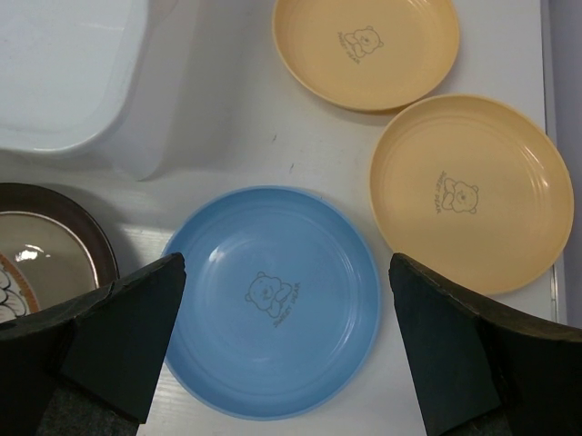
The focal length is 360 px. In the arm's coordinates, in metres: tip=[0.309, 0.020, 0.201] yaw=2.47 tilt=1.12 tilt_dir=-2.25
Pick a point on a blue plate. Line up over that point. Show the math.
Blue plate: pixel (275, 329)
Going straight down, the gripper lands at: (290, 284)
Offset right in the picture ≈ -0.012 m
Offset up in the picture ≈ -0.041 m
Picture right, in the arm's axes = (cos(yaw), sin(yaw)) = (cos(2.47), sin(2.47)) = (-0.783, 0.622)
Picture up, in the arm's axes = (-sin(yaw), cos(yaw)) = (-0.622, -0.783)
Move = offset right × picture right + offset up × picture up = -0.012 × (-0.783, 0.622) + (-0.041) × (-0.622, -0.783) = (0.035, 0.025) m
Goal = tip + move = (0.309, 0.020) + (0.035, 0.025) = (0.344, 0.045) m
Distance to move = √(0.035² + 0.025²) = 0.043 m
Already lined up (within 0.02 m)? 0.043 ≥ 0.02, so no
